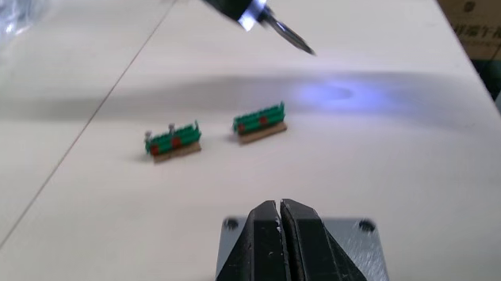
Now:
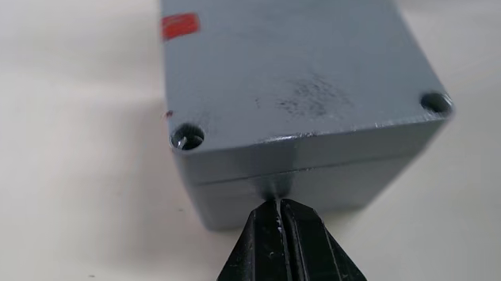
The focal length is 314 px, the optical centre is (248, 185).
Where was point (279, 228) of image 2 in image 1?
on the gripper
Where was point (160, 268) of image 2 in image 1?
out of view
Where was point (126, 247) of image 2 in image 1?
out of view
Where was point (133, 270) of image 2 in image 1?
out of view
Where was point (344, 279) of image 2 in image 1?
on the gripper
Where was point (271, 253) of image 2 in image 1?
on the gripper
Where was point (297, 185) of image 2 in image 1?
out of view
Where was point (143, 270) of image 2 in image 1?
out of view
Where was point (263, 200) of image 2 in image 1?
on the gripper
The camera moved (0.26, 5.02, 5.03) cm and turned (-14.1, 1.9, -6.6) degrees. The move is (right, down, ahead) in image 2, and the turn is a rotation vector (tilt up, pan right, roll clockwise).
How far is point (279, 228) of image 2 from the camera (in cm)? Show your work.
In image 1: it moves with the camera, so can't triangulate
Depth by eye ≈ 8.0 cm
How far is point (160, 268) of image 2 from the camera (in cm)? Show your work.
In image 1: out of view, so can't triangulate
Depth by eye ≈ 11.0 cm
